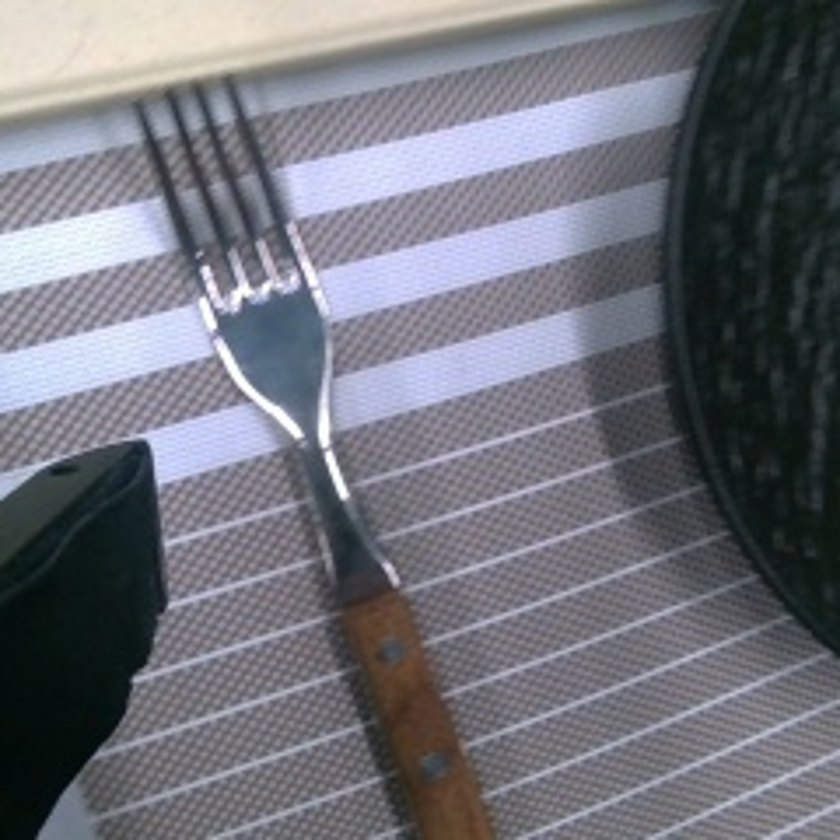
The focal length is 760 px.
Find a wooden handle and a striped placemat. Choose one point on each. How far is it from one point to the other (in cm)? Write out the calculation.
Wooden handle: at (435, 768), depth ≈ 16.2 cm
Striped placemat: at (663, 712), depth ≈ 18.1 cm
Difference across the image ≈ 5.5 cm
Depth difference = 18.1 − 16.2 = 1.9 cm
Straight-line distance = √(difference across the image² + depth difference²) = √(5.5² + 1.9²) = 5.8 cm
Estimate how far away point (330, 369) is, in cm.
16.1
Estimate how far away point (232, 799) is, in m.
0.162
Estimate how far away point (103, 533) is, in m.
0.078
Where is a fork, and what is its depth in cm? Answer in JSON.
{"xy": [260, 302], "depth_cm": 15.7}
